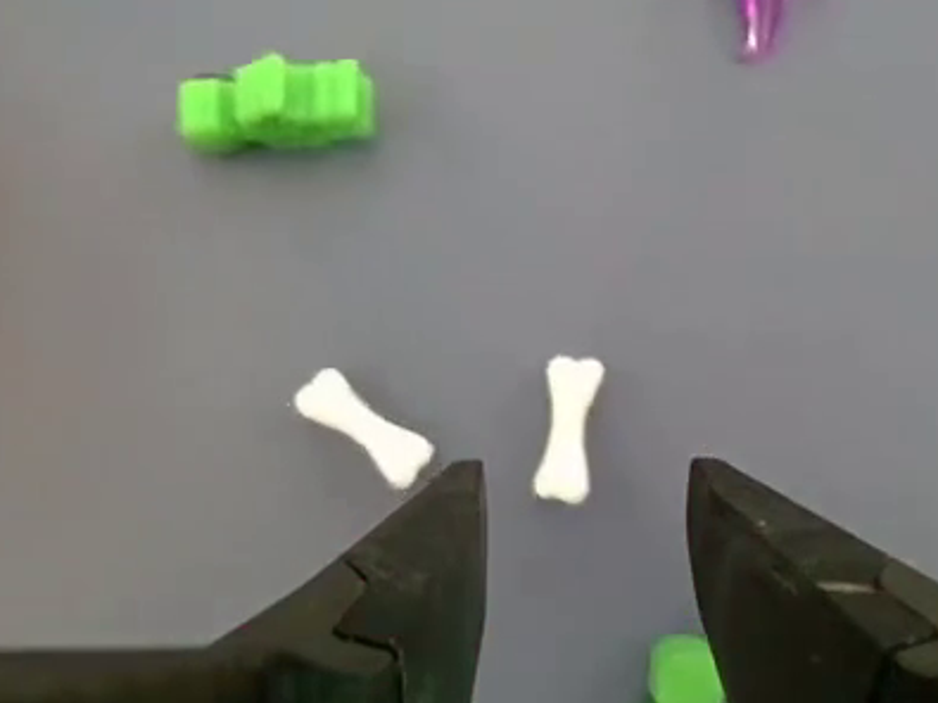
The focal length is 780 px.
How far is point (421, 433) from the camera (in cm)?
13.7
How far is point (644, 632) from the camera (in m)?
0.132
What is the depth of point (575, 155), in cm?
14.2
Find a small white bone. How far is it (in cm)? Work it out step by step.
Pixel: (331, 402)
Endpoints: (308, 382), (418, 469)
Span in the image = sqrt((418 - 308)^2 + (469 - 382)^2) = 140 px
True span: about 2.4 cm
Depth = focal length * true span / span in the image = 780 * 2.4 / 140 = 13.4 cm
